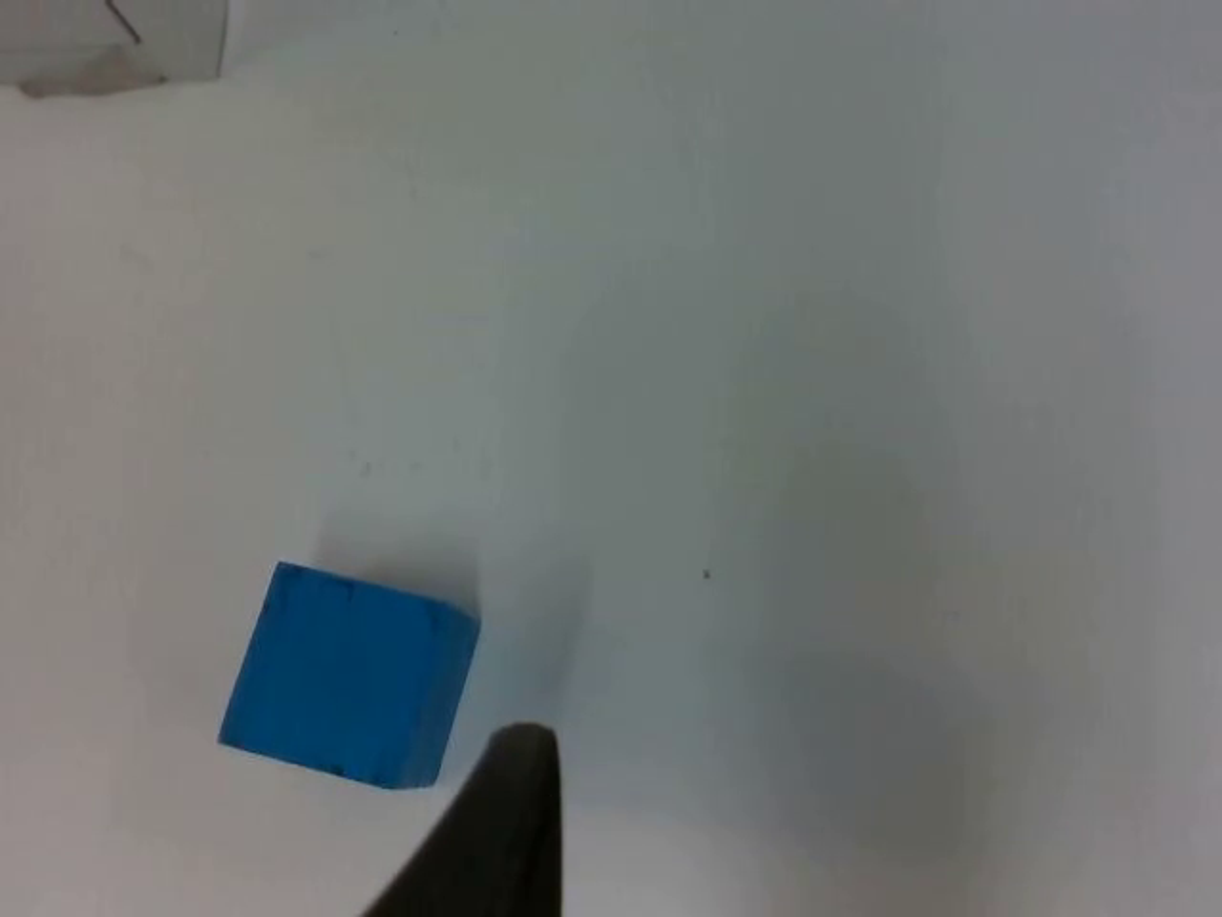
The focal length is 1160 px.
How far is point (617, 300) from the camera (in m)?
0.371
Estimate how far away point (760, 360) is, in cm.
36.1
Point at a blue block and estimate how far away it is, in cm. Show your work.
Position in the image: (354, 669)
Endpoints: (249, 649), (455, 708)
Size in pixels = √((455 − 249)² + (708 − 649)²) = 214 px
True size ≈ 5.9 cm
Distance = focal length × true size / size in pixels = 1160 × 5.9 / 214 = 32.0 cm
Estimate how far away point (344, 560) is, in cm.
35.7
